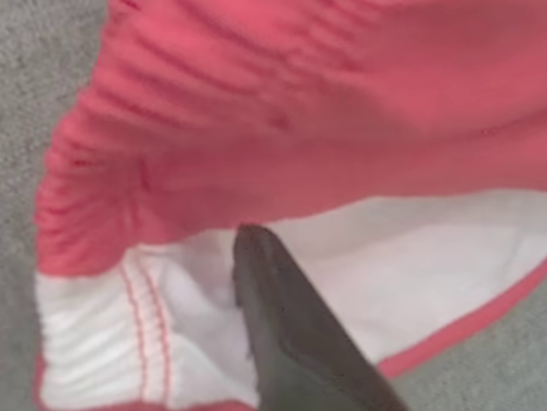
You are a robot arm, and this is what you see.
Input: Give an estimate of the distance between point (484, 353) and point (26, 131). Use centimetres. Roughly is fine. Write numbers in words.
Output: Eleven centimetres
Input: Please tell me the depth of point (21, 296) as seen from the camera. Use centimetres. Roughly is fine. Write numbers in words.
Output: Ten centimetres
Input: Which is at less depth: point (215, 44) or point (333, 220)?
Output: Point (215, 44)
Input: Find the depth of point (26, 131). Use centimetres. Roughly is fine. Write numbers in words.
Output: Ten centimetres
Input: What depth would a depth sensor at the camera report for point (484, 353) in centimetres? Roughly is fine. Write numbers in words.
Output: Sixteen centimetres
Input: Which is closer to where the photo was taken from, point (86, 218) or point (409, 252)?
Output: Point (86, 218)
